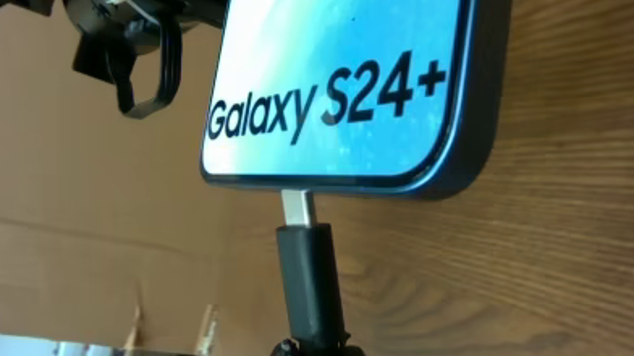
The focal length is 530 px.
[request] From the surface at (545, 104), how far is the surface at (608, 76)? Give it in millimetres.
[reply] roughly 34 millimetres
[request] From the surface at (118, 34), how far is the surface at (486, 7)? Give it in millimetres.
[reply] roughly 200 millimetres
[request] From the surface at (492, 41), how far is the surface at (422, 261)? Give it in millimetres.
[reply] roughly 259 millimetres
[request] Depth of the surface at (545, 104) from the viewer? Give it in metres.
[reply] 0.24 metres or so.
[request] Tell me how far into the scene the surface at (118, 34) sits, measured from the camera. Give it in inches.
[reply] Looks like 9 inches.
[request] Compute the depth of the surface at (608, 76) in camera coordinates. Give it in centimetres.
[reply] Depth: 21 centimetres.
